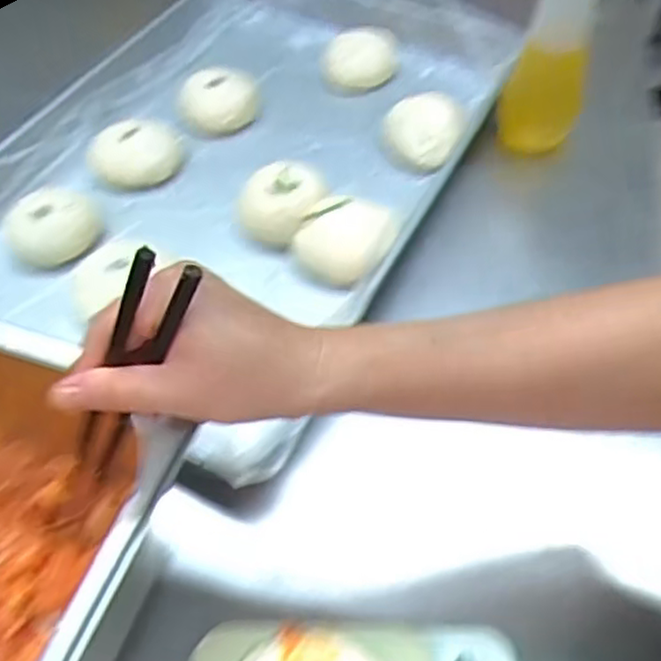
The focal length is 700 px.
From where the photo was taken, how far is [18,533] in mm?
479

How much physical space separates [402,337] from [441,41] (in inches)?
27.52

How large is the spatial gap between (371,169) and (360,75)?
21.7 centimetres

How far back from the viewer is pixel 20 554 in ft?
1.545

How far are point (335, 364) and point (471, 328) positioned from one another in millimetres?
71

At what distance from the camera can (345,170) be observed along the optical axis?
746 millimetres

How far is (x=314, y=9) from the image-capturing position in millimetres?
952

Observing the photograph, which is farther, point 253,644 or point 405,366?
point 253,644

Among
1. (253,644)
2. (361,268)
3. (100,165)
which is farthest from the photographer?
(100,165)

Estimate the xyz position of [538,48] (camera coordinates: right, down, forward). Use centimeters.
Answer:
(21.2, -28.7, 71.4)

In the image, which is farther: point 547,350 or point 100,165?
point 100,165

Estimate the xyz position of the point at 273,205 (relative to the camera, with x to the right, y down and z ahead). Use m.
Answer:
(-0.053, -0.116, 0.652)

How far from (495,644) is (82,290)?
0.430 m

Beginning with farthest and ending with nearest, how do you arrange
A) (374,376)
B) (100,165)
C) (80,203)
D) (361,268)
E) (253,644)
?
(100,165)
(80,203)
(361,268)
(253,644)
(374,376)

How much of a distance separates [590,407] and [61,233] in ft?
1.670

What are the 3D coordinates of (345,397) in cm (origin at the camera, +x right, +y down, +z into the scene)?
(0.7, 3.1, 33.2)

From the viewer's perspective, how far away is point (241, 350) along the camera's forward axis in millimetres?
315

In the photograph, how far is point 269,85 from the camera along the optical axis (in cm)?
83.3

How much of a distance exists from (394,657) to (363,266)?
0.320 metres

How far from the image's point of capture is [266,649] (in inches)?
15.88

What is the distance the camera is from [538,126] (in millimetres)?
894

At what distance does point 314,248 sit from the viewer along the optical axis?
642mm
